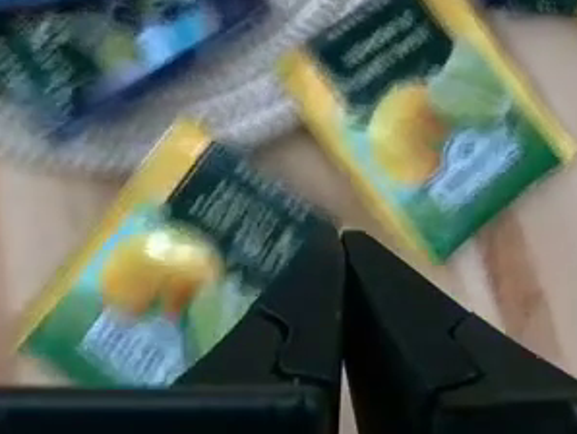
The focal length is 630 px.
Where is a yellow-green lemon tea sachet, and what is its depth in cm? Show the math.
Position in the image: (425, 111)
Edges: (352, 11), (498, 212)
Apparent span = √((498 − 352)² + (212 − 11)²) = 248 px
Actual span ≈ 7.5 cm
Distance from the camera = focal length × actual span / apparent span = 630 × 7.5 / 248 = 19.1 cm
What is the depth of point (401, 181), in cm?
18.5
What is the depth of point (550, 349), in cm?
18.1
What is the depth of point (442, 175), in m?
0.187
